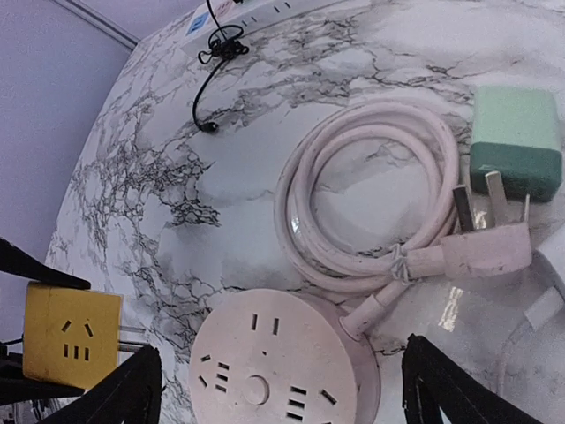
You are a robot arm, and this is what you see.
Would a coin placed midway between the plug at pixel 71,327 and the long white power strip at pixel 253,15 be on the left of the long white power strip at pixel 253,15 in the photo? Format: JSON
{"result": "yes"}

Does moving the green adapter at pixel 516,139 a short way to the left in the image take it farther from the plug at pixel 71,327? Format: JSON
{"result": "no"}

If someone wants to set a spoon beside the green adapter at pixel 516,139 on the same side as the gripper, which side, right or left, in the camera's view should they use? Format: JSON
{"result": "left"}

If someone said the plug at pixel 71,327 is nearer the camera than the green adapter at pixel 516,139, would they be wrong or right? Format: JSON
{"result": "wrong"}

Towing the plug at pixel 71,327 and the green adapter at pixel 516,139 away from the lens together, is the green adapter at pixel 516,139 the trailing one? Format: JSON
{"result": "yes"}

